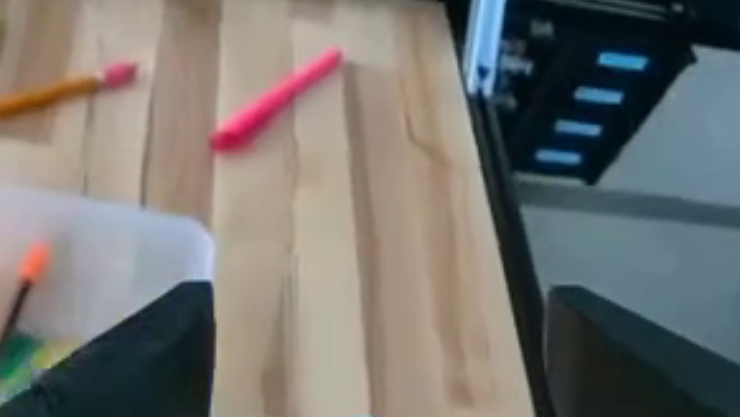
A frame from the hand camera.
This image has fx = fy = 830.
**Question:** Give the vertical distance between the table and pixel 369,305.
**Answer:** 0 millimeters

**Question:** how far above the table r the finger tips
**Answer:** 303 millimeters

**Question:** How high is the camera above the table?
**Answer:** 395 millimeters

